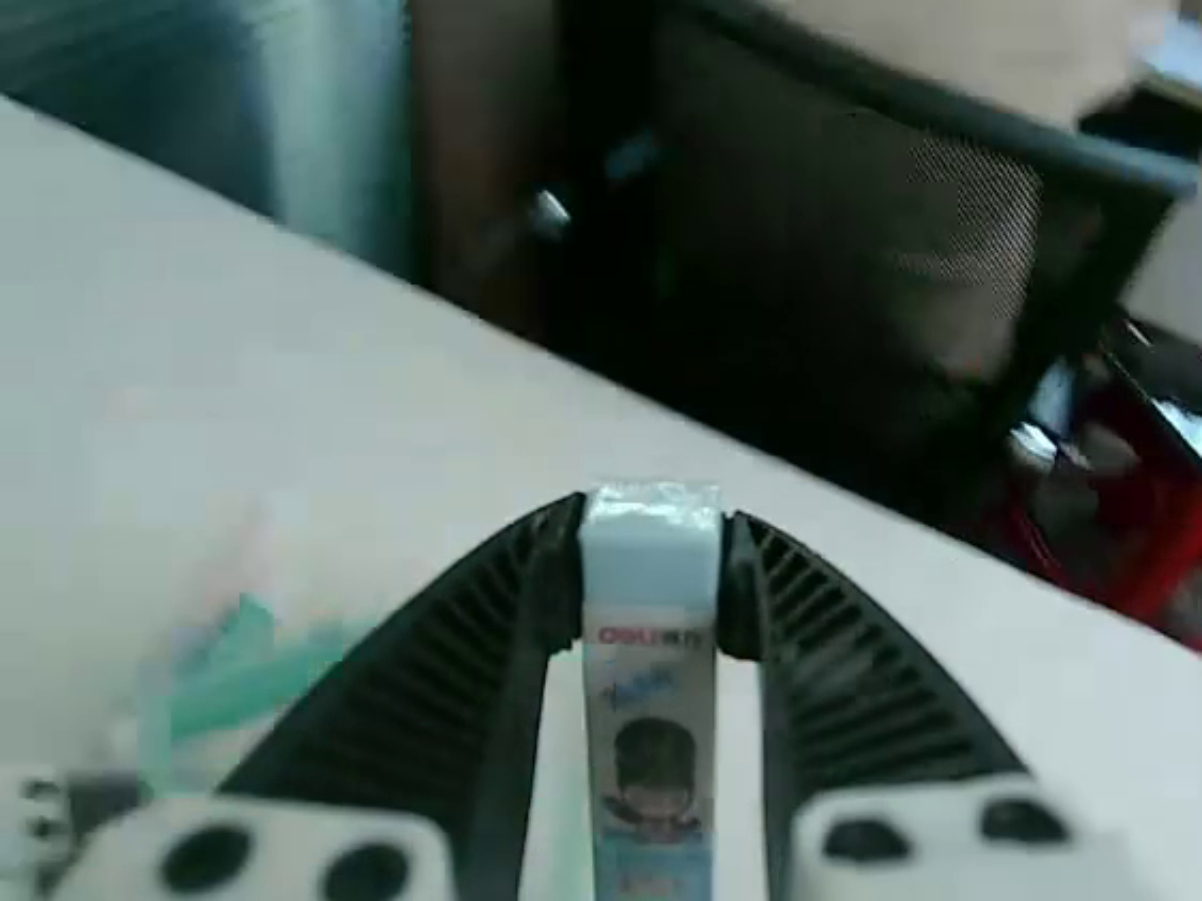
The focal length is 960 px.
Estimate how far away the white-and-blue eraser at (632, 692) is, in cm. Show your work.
Actual size ≈ 1.9 cm
Edges: (584, 692), (715, 692)
Size in pixels = 715 − 584 = 131 px
Distance = focal length × actual size / size in pixels = 960 × 1.9 / 131 = 13.9 cm
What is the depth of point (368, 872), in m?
0.07
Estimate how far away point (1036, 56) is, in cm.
71.4
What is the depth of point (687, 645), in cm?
13.9
